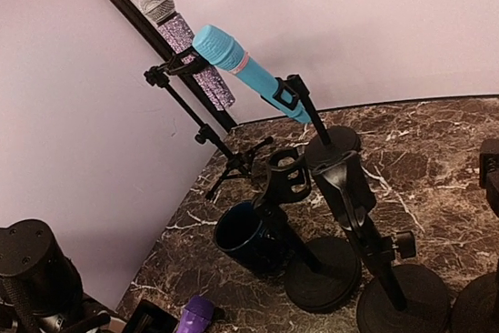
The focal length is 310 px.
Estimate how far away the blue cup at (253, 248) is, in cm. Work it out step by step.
Physical span ≈ 12.1 cm
Opposite edges: (224, 212), (274, 273)
Span in the image = sqrt((274 - 224)^2 + (273 - 212)^2) = 79 px
Depth = focal length * physical span / span in the image = 310 * 12.1 / 79 = 47.5 cm
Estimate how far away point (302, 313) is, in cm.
39.8
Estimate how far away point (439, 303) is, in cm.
28.4
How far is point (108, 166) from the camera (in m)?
0.69
